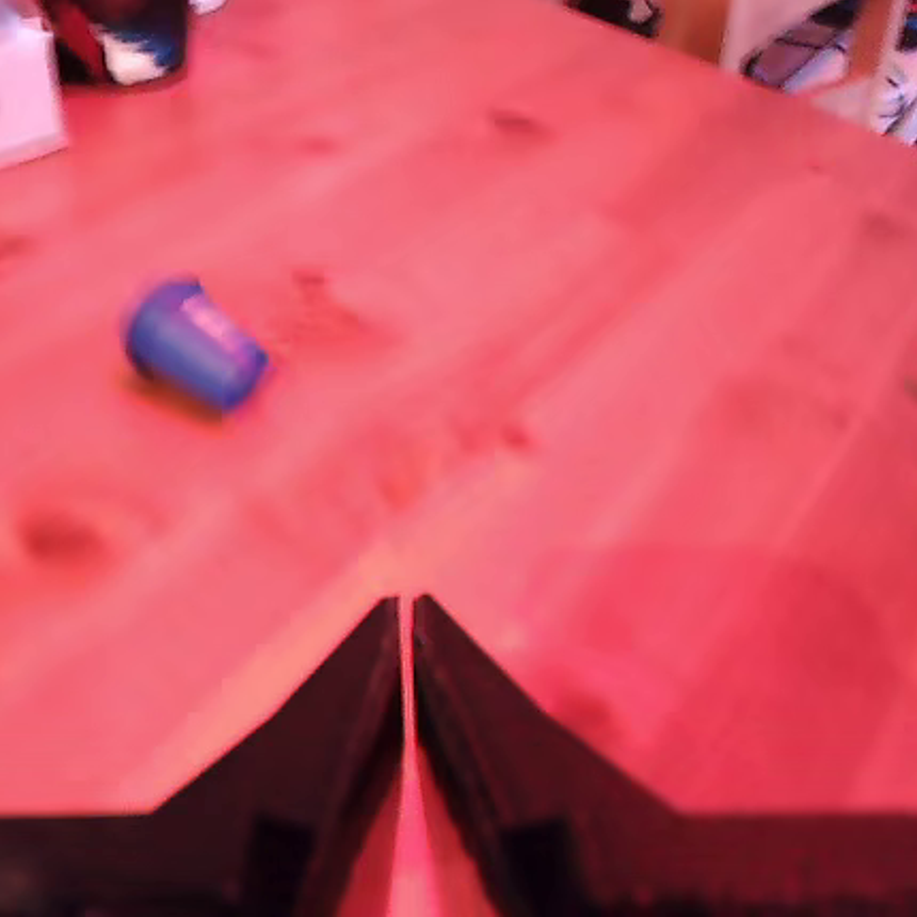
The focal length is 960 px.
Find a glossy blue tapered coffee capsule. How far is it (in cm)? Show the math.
Position in the image: (184, 342)
Edge pixels: (144, 301), (242, 399)
Span in the image = √((242 − 144)² + (399 − 301)²) = 139 px
True span ≈ 4.4 cm
Depth = focal length × true span / span in the image = 960 × 4.4 / 139 = 30.4 cm
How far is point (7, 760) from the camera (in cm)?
22.9
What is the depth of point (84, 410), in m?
0.32
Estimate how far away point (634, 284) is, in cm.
40.3
